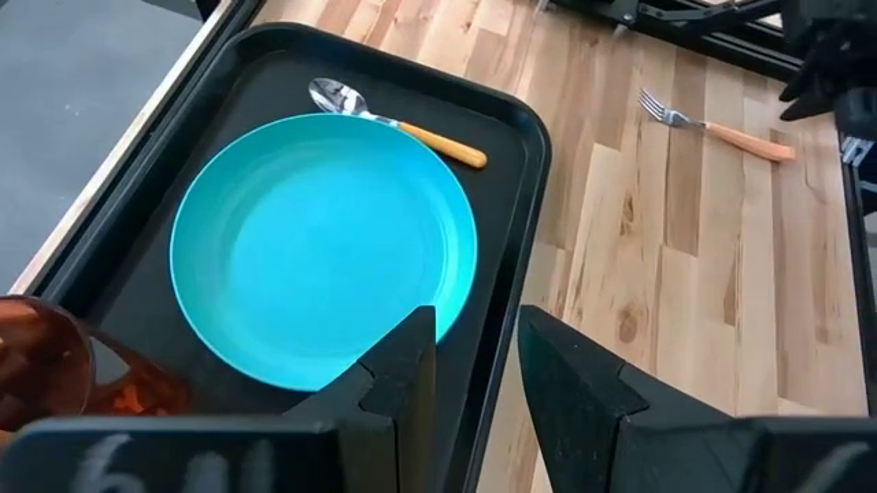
With respect to the fingers, the tray at column 514, row 163 is located on the right.
The approach-axis offset between the TCP and the tray at column 514, row 163 is 38.4 centimetres.
